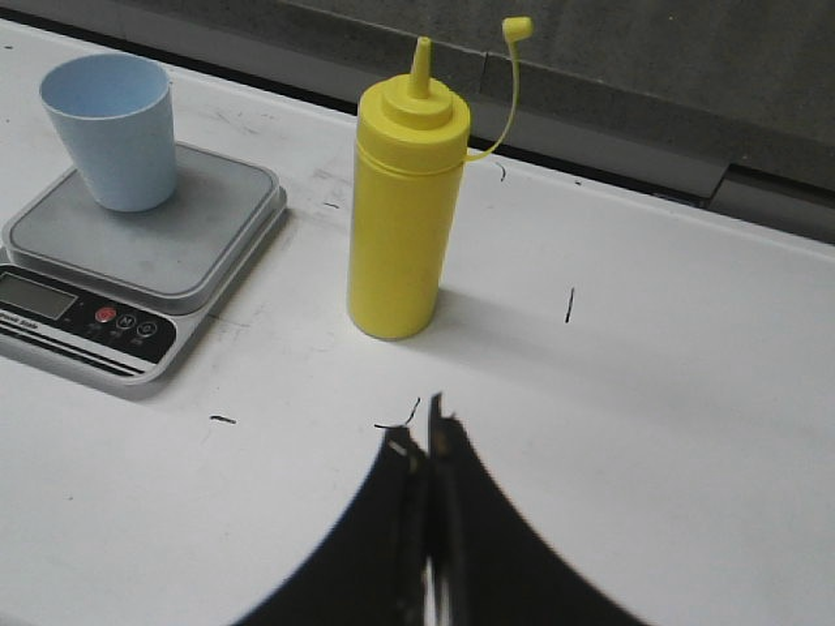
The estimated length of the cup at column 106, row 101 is 101 mm.
